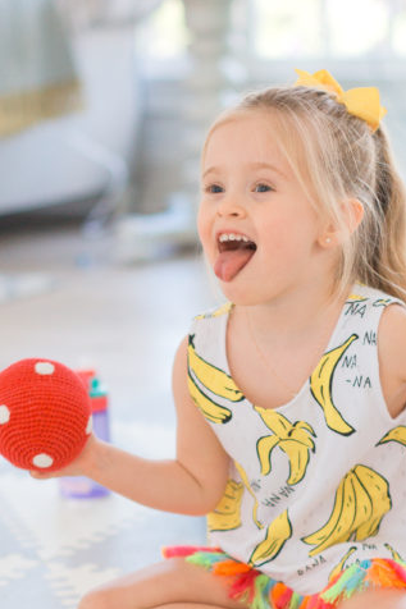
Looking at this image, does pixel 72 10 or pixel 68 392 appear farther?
pixel 72 10

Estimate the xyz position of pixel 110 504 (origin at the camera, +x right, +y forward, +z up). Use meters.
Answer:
(-0.11, 1.83, -0.24)

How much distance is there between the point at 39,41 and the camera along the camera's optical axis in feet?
12.8

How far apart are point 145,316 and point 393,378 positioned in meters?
1.78

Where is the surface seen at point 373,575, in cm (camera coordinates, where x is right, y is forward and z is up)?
(14, 128, -23)

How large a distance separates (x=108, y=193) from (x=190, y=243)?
0.75 metres

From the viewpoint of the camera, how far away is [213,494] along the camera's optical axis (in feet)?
4.60

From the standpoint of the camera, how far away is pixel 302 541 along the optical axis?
1.33 metres

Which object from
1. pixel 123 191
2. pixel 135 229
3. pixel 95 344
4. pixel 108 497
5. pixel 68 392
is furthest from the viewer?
pixel 123 191

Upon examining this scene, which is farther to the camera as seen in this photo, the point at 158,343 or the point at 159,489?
the point at 158,343

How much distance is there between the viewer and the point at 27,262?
3.85 m

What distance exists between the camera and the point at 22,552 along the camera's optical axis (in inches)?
65.1

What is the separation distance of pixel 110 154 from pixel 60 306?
1338mm

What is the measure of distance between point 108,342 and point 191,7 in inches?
50.9

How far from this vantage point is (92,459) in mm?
1304

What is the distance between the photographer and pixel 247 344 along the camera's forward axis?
136cm

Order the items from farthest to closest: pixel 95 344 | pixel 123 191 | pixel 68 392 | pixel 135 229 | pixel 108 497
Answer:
pixel 123 191
pixel 135 229
pixel 95 344
pixel 108 497
pixel 68 392

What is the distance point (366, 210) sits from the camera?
136 centimetres

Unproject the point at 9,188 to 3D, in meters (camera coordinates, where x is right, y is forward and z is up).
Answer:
(-0.51, 4.06, 0.30)

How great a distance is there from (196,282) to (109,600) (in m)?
2.14

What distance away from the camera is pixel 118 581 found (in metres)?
1.36

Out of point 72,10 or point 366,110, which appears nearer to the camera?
point 366,110

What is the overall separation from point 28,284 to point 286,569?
219 centimetres
